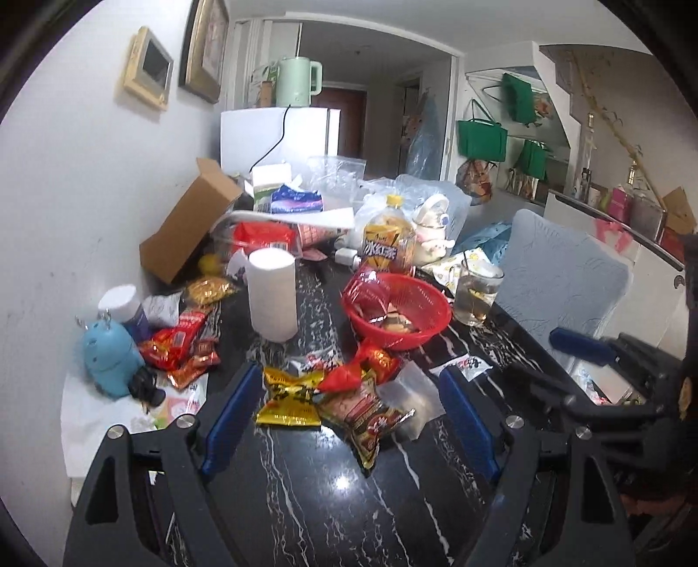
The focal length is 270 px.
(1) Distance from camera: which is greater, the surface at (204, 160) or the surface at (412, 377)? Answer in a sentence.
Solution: The surface at (204, 160) is the farther one.
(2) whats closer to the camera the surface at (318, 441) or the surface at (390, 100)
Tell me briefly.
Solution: The surface at (318, 441), it seems.
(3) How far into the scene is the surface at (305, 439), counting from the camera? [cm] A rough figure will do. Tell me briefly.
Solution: Roughly 27 centimetres.
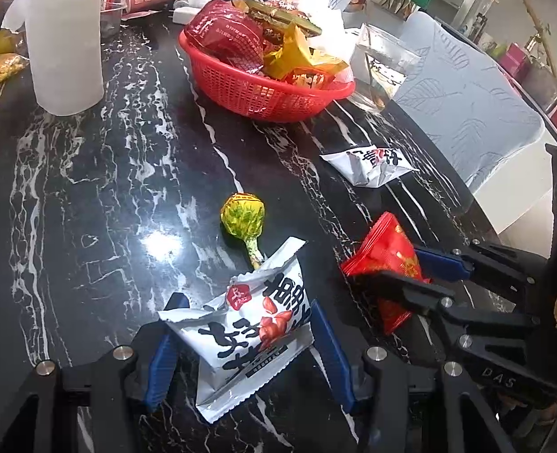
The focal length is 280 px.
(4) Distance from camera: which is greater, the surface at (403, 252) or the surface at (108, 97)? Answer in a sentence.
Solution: The surface at (108, 97) is the farther one.
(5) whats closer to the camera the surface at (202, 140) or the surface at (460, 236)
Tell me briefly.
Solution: The surface at (202, 140), it seems.
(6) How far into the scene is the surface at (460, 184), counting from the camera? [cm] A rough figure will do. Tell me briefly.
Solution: Roughly 34 centimetres.
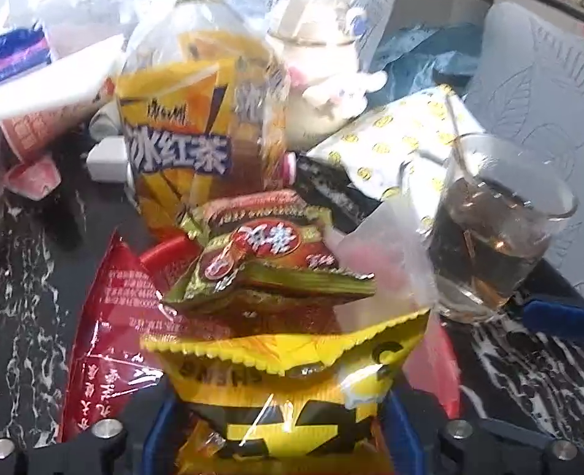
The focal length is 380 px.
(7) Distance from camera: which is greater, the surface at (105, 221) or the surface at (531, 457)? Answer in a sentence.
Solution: The surface at (105, 221) is the farther one.
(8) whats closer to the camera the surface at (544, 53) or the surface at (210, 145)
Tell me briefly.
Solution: The surface at (210, 145), it seems.
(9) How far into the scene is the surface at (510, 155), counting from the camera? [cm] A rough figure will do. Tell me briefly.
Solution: Roughly 22 centimetres.
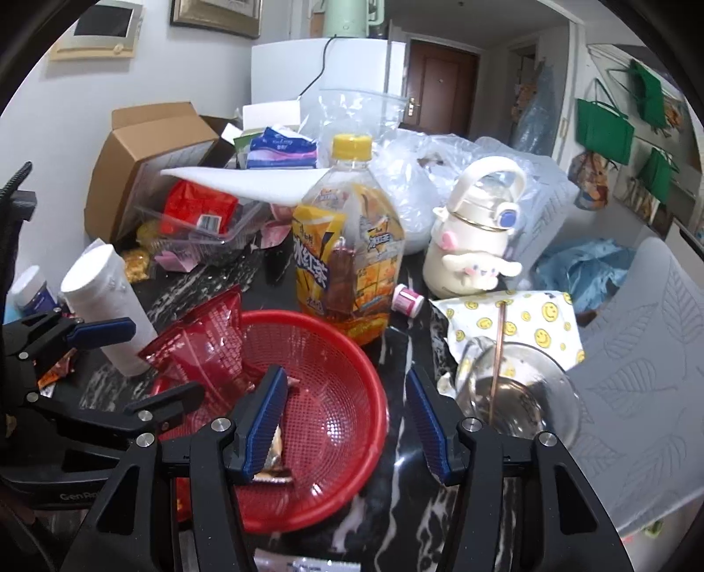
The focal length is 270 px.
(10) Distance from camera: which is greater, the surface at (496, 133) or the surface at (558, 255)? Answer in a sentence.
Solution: The surface at (496, 133) is the farther one.
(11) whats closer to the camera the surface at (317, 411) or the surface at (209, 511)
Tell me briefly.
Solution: The surface at (209, 511), it seems.
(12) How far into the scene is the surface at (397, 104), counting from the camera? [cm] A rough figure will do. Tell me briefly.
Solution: Roughly 40 centimetres.
